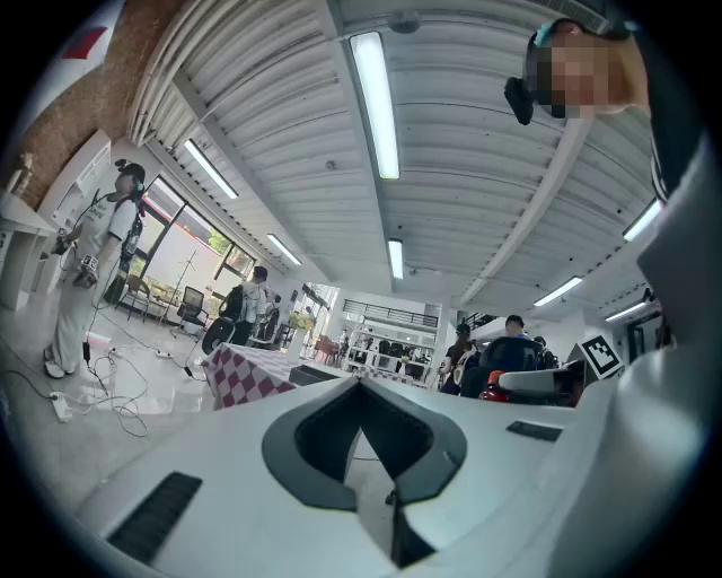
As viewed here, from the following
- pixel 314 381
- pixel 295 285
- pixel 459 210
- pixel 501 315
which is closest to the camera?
pixel 314 381

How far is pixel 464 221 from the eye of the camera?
7.084ft

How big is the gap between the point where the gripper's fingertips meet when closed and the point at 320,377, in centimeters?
77.5

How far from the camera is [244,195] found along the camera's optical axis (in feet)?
9.037

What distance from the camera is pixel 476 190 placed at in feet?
5.450

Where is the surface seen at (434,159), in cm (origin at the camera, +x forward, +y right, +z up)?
(151.6, 78.3, 139.9)

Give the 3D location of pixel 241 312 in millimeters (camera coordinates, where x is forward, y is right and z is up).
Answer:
(1791, -1455, -291)

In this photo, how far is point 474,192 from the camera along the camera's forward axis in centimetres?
169.8

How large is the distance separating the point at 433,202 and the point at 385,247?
1.142 metres

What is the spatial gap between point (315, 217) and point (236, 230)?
2.630 meters

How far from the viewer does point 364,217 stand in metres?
2.678

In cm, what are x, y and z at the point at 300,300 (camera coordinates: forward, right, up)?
(533.6, -202.3, -41.9)

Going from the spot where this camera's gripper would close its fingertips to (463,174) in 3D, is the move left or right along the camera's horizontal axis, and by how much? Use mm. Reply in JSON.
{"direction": "right", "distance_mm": 1123}

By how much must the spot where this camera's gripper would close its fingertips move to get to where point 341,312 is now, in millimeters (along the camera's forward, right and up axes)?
(5705, -757, -784)

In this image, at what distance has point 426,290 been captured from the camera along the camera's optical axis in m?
4.662

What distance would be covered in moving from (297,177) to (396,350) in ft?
14.272

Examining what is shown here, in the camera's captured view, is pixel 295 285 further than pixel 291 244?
Yes

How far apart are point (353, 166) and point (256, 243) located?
3991 millimetres

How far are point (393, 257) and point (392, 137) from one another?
1.900 metres

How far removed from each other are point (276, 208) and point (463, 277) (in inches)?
162.46

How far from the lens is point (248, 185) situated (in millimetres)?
2213

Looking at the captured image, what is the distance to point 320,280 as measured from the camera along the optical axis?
16.559ft

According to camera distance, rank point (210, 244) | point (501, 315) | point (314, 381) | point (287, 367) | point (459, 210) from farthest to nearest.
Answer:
point (501, 315) > point (210, 244) > point (459, 210) > point (287, 367) > point (314, 381)

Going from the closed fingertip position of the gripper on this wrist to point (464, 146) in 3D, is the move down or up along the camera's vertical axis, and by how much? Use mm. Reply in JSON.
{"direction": "up", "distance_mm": 1478}

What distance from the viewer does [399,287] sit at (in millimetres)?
4966

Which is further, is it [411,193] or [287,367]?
[411,193]

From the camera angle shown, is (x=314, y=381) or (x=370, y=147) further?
(x=370, y=147)
